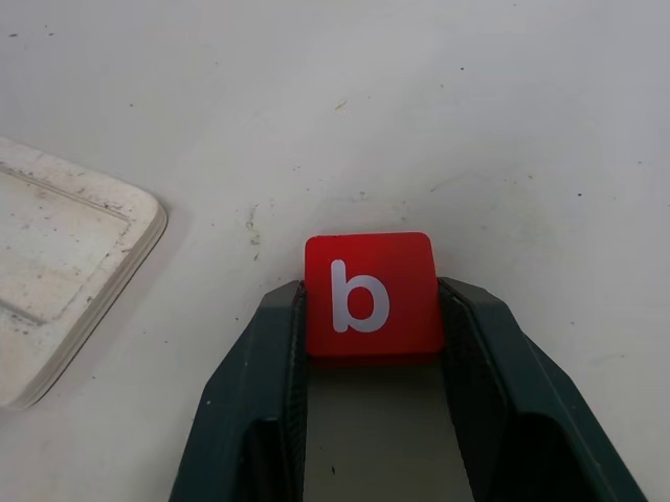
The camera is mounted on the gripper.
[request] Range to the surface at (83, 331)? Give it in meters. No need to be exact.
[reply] 0.10 m
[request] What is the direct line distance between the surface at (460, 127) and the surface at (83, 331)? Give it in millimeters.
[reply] 117 mm
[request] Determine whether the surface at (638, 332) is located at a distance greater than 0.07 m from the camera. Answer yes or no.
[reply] yes
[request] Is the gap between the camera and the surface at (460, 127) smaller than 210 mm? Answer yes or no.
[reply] yes
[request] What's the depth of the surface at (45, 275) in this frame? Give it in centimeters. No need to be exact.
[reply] 10 cm
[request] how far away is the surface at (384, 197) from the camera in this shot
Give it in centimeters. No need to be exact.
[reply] 11 cm
